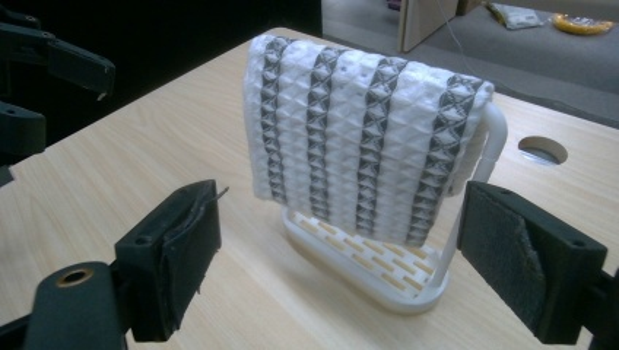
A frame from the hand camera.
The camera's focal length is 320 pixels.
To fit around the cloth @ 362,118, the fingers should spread 14 cm.
